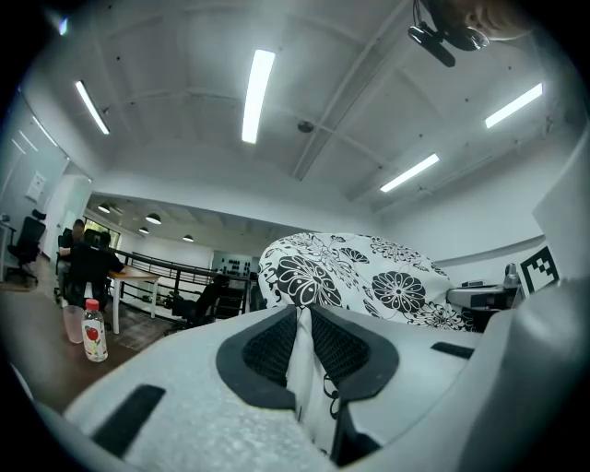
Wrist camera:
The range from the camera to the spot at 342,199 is 2.69 metres.
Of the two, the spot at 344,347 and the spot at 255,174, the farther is the spot at 255,174.
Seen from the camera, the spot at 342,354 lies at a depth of 0.06 metres.
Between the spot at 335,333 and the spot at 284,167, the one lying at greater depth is the spot at 284,167.
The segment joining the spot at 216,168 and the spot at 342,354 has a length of 2.61 metres.
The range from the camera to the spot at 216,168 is 1.96 metres.
